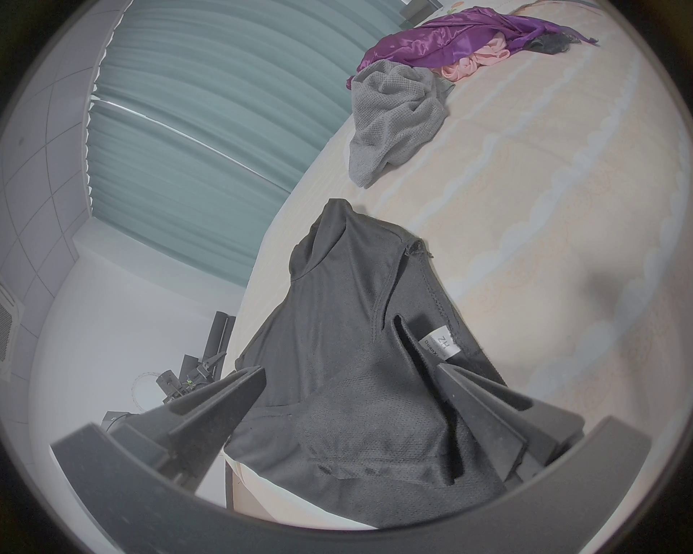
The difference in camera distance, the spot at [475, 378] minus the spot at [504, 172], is -4.3 cm.
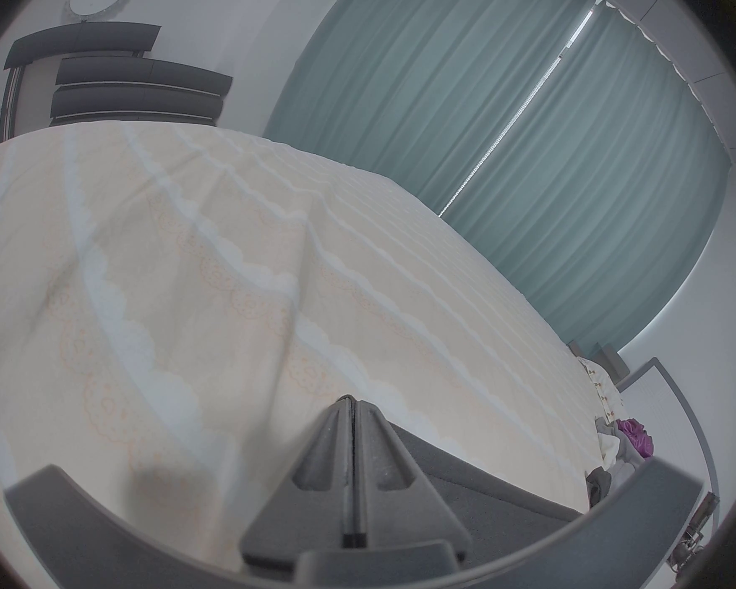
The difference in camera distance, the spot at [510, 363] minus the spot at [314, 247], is 8.0 cm.
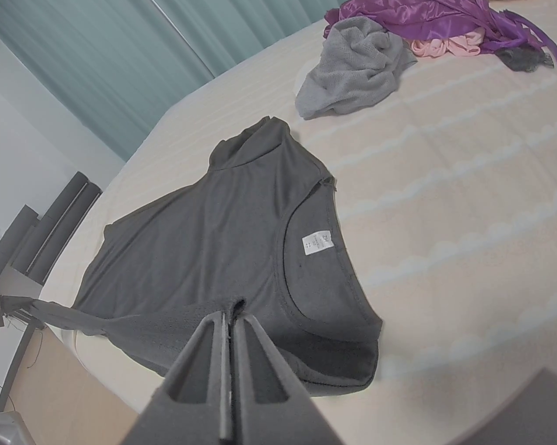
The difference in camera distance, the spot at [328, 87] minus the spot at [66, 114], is -121.5 cm.
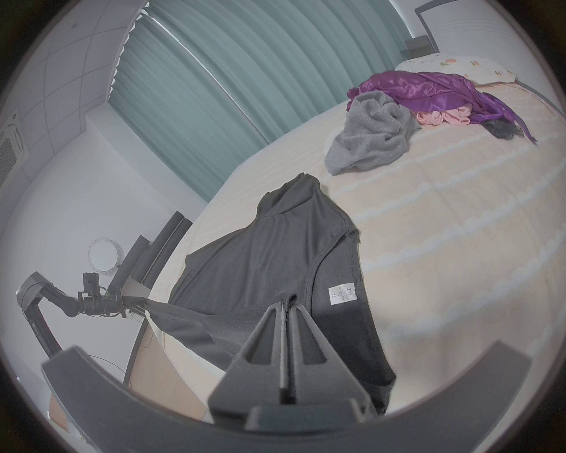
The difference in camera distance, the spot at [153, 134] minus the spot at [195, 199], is -82.0 cm.
